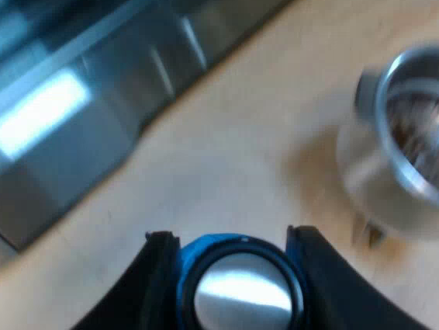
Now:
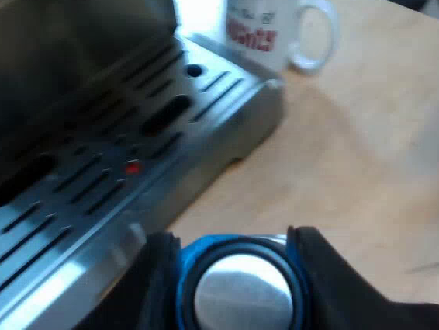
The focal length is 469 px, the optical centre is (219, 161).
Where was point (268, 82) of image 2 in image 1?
out of view
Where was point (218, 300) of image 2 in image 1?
moved
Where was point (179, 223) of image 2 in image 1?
[263, 41]
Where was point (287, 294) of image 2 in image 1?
moved
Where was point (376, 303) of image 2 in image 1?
on the gripper
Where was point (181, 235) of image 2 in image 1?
[265, 60]
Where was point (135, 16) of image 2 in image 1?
out of view
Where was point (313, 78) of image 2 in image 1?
out of view
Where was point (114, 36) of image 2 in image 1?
out of view
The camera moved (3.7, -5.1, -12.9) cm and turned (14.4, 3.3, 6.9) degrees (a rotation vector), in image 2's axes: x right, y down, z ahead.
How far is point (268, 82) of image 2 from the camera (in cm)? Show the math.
Same point in image 1: out of view, so can't triangulate
Depth by eye ≈ 41.0 cm
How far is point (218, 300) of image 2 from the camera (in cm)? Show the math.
Same point in image 1: it moved, so can't triangulate
Depth by eye ≈ 9.3 cm
